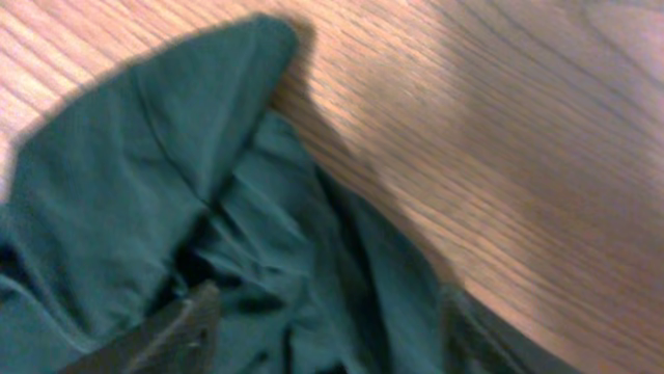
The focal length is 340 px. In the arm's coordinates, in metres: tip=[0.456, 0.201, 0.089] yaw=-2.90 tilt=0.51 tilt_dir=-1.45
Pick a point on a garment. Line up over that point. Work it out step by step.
Garment: pixel (173, 192)
Spot straight below the gripper: (318, 262)
Gap right in the picture ≈ -0.079 m
Gap up in the picture ≈ 0.037 m
Picture right, in the arm's axes = (cos(yaw), sin(yaw)) = (cos(-2.90), sin(-2.90)) = (-0.971, -0.239)
Picture up, in the arm's axes = (-sin(yaw), cos(yaw)) = (0.239, -0.971)
Move = gap right × picture right + gap up × picture up = -0.079 × (-0.971, -0.239) + 0.037 × (0.239, -0.971) = (0.086, -0.017) m
Target = tip + move = (0.456, 0.201) + (0.086, -0.017) = (0.542, 0.184) m
Length of the move = √(0.086² + (-0.017)²) = 0.088 m
Lined up before moving (within 0.02 m)? 0.088 ≥ 0.02, so no
